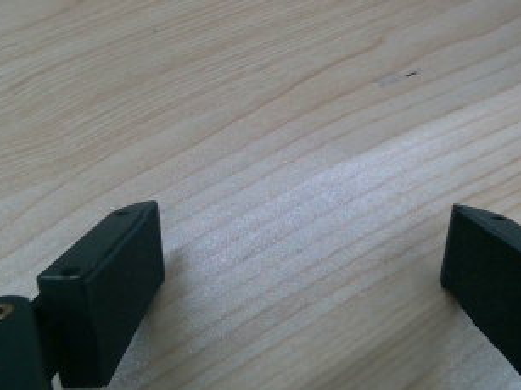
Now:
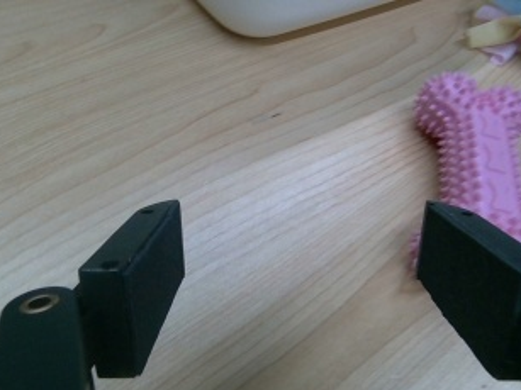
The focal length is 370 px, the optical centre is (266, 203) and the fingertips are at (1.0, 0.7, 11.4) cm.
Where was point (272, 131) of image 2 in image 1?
[409, 96]
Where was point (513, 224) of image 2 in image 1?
out of view
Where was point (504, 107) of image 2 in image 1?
out of view
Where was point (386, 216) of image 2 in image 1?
out of view
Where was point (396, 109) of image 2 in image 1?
out of view
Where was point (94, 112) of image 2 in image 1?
[168, 71]
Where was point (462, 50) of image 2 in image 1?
out of view
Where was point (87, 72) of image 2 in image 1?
[159, 20]
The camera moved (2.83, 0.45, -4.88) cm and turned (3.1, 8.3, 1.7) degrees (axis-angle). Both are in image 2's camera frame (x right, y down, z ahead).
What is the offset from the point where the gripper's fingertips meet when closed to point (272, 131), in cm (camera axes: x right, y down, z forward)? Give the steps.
Match in image 1: (409, 96)
Lens distortion: small
Corrected for the turn = (409, 96) rotated by (-3.1, -8.3, -1.7) degrees = (346, 118)
Shift in x = 346 - 272 = 74 px
Pixels from centre = 346 - 266 = 80 px
Depth = (focal length * move right - pixels from centre * move ahead) / shift = (370 * 2.83 - 80 * (-4.88)) / 74 = (1047.1 - (-390.4)) / 74 = 1437.5 / 74 = 19.4 cm
Right of the camera = (x - centre x) * depth / focal length = (272 - 266) * 19.4 / 370 = 0.3 cm
Down from the camera = (y - centre y) * depth / focal length = (131 - 203) * 19.4 / 370 = -3.8 cm
Offset = (right, down, depth) - fingertips = (0.3, -3.8, 19.4) - (1.0, 0.7, 11.4) = (-0.7, -4.5, 8.0) cm
Between the fingers? no
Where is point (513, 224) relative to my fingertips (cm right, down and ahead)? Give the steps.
Match in image 1: out of view, so can't triangulate
Depth ~ 14.1 cm
Right of the camera = (x - centre x) * depth / focal length = (513 - 266) * 14.1 / 370 = 9.4 cm
Down from the camera = (y - centre y) * depth / focal length = (224 - 203) * 14.1 / 370 = 0.8 cm
Offset = (right, down, depth) - fingertips = (9.4, 0.8, 14.1) - (1.0, 0.7, 11.4) = (8.4, 0.1, 2.7) cm
Between the fingers? no
